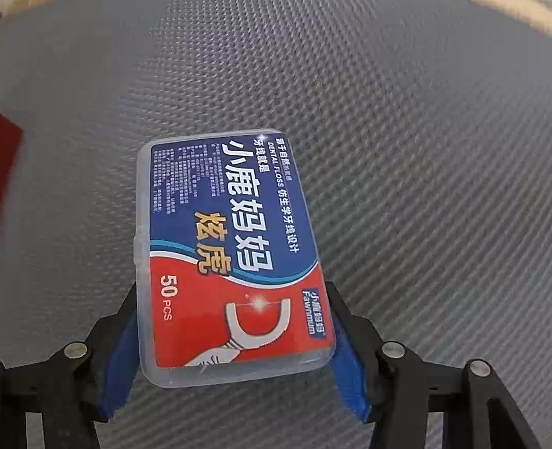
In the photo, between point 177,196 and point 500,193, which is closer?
point 177,196

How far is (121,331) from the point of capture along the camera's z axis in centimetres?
7.9

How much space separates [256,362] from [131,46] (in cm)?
22.2

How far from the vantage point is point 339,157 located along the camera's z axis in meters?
0.139

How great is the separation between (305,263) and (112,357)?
59 mm

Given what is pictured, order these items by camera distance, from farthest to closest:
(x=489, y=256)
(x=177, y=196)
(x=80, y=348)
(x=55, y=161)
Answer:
(x=55, y=161) > (x=489, y=256) > (x=177, y=196) > (x=80, y=348)

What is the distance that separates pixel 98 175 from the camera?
0.531 feet

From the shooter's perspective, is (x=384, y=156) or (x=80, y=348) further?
(x=384, y=156)

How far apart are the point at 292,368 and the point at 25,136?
256 mm

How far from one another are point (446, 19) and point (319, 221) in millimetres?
156

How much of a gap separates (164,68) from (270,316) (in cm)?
16.5

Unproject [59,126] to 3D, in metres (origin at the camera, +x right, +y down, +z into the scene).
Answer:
(-0.154, -0.070, 0.182)

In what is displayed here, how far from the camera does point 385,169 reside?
0.135 m

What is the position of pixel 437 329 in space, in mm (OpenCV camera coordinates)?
(68, 44, 115)

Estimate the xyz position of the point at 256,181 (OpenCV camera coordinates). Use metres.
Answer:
(-0.006, -0.013, 0.097)

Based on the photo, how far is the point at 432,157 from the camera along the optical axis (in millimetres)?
132

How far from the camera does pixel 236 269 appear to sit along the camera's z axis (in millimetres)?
88

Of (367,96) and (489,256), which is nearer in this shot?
(489,256)

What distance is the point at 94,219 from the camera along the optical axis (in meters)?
0.154

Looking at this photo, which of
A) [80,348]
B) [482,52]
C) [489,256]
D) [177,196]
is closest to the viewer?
[80,348]

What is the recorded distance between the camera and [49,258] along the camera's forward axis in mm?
154

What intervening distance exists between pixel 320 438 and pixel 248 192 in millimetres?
105

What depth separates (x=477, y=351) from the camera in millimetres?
109
